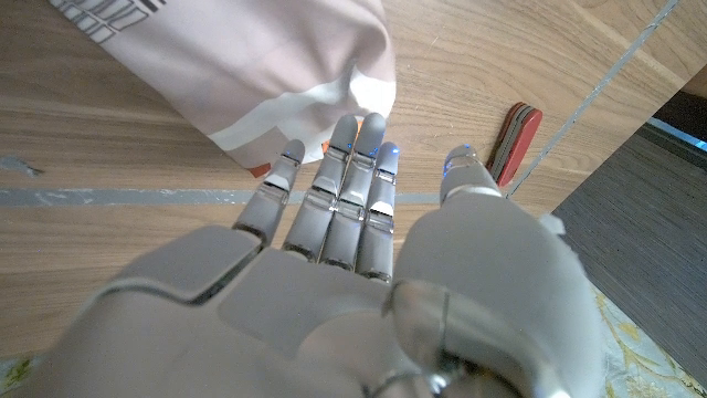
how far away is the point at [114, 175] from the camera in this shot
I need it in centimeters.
~21.2 cm
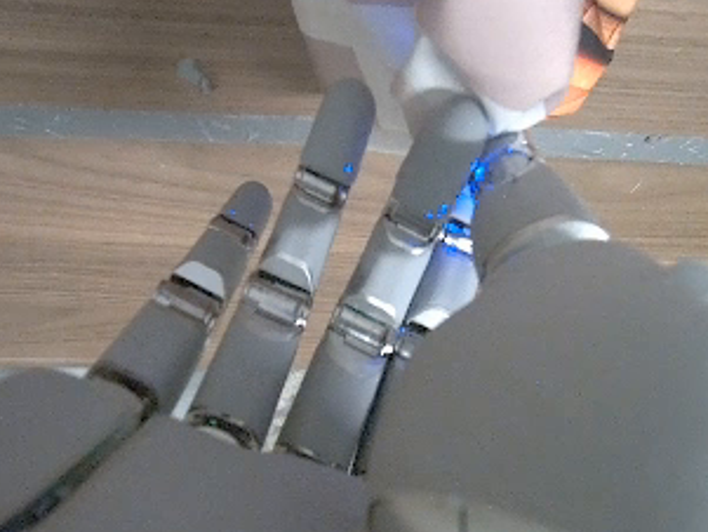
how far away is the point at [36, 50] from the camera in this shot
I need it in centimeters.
~26.5 cm
